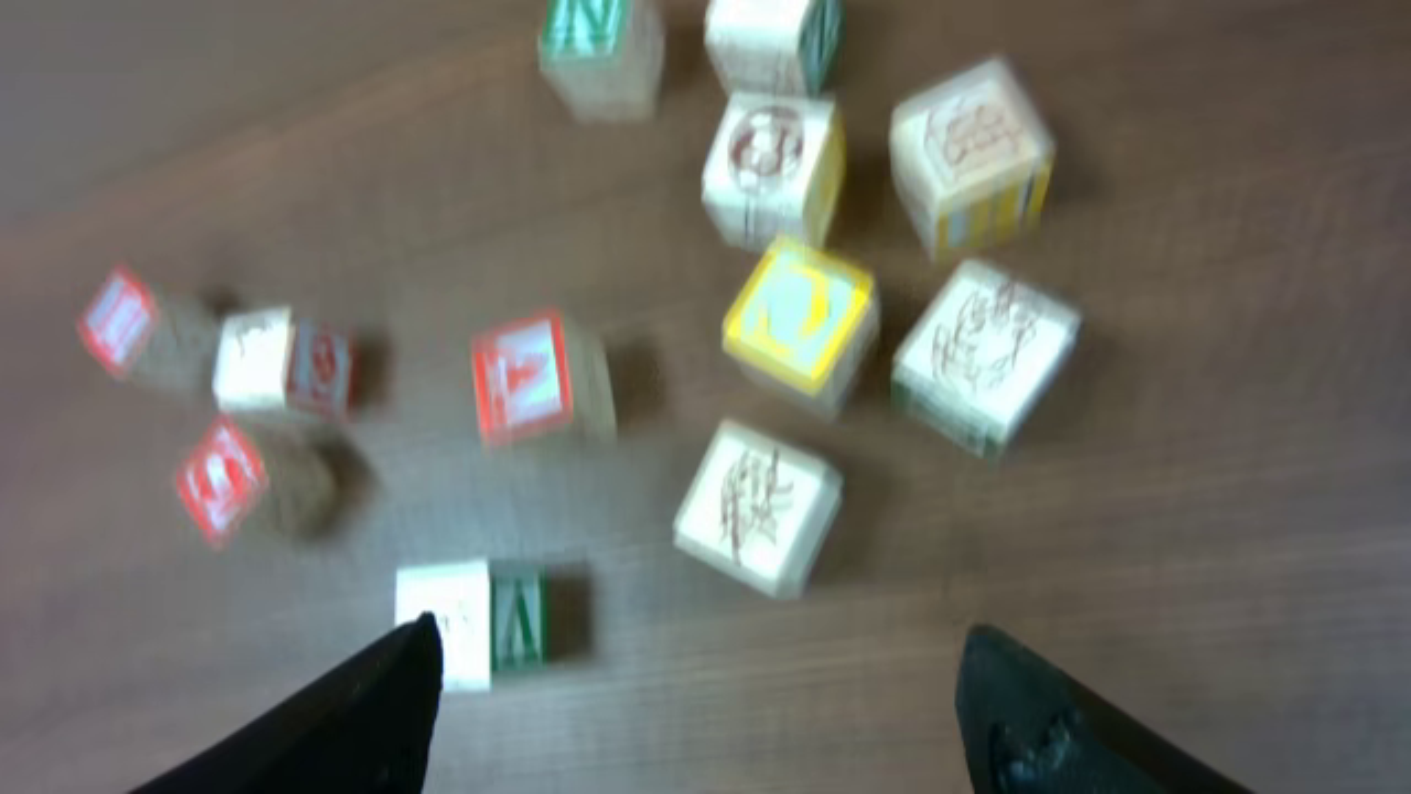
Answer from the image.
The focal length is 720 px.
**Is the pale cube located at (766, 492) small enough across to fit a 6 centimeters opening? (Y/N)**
Y.

